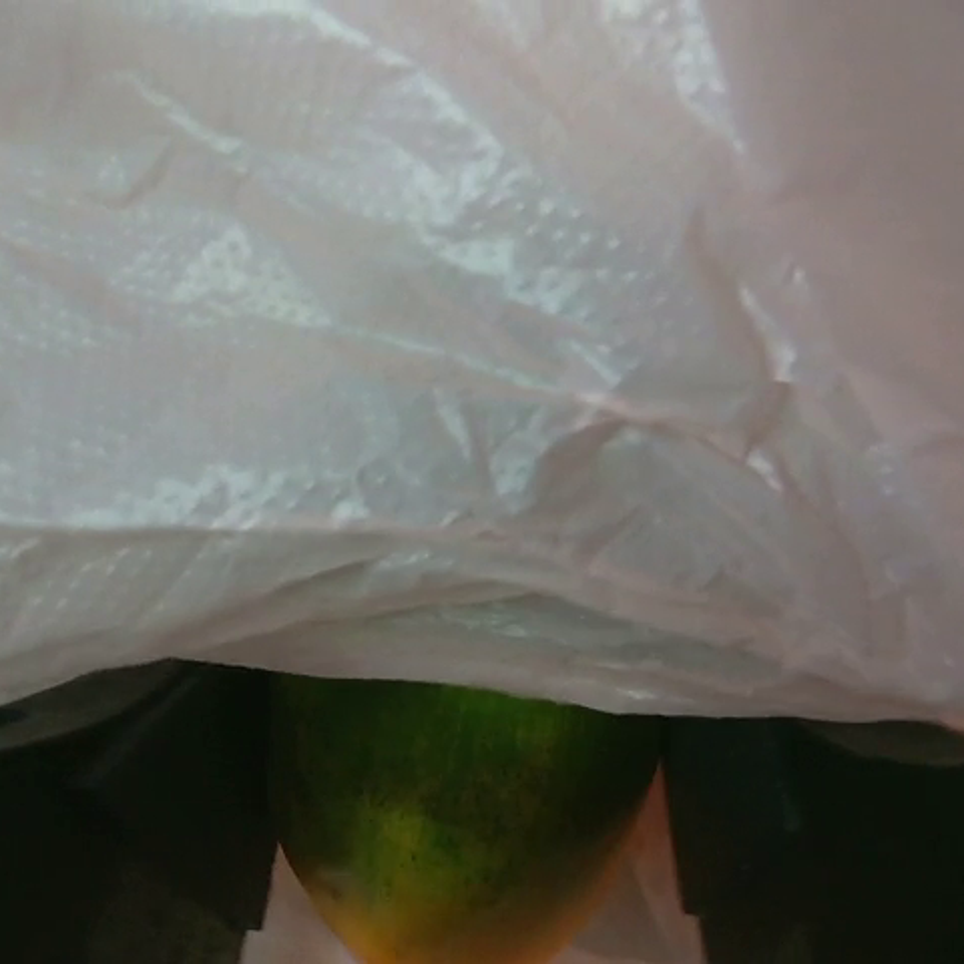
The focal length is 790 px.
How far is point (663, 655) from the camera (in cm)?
9.8
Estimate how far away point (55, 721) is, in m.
0.074
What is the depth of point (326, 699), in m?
0.101
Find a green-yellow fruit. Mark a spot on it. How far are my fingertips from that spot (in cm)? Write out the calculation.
Where the fingertips would meet: at (479, 576), depth ~ 14.9 cm
Green-yellow fruit: at (462, 824), depth ~ 9.5 cm
Forward = object depth - fingertip depth = 9.5 - 14.9 = -5.4 cm
Right of the fingertips ~ 0.0 cm
Down from the fingertips ~ 2.3 cm
Distance = sqrt(forward**2 + right**2 + down**2) = sqrt((-5.4)**2 + 0.0**2 + 2.3**2) = 5.9 cm
